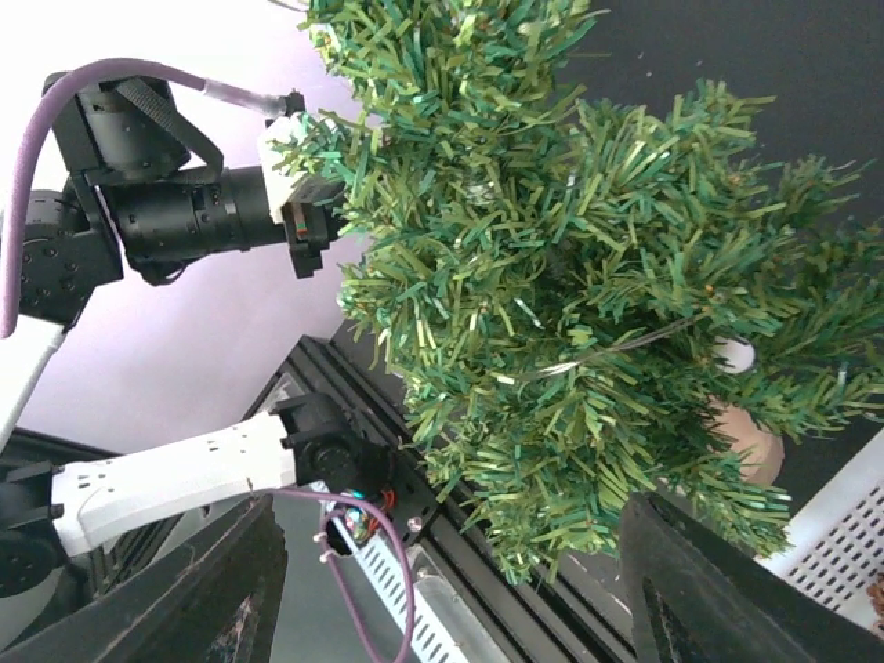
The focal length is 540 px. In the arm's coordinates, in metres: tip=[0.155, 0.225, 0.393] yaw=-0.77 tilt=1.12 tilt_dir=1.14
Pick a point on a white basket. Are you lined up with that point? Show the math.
White basket: at (833, 562)
Spot straight below the gripper: (777, 632)
Error right in the picture ≈ 0.046 m
Error up in the picture ≈ 0.031 m
Picture right, in the arm's axes = (cos(yaw), sin(yaw)) = (cos(-0.77), sin(-0.77)) = (0.718, -0.696)
Picture up, in the arm's axes = (-sin(yaw), cos(yaw)) = (0.696, 0.718)
Move = error right * picture right + error up * picture up = 0.046 * (0.718, -0.696) + 0.031 * (0.696, 0.718) = (0.055, -0.010) m
New position = tip + move = (0.155, 0.225) + (0.055, -0.010) = (0.210, 0.215) m
Distance to move = sqrt(0.055^2 + (-0.010)^2) = 0.056 m
Lined up (within 0.02 m)? 0.056 >= 0.02, so no
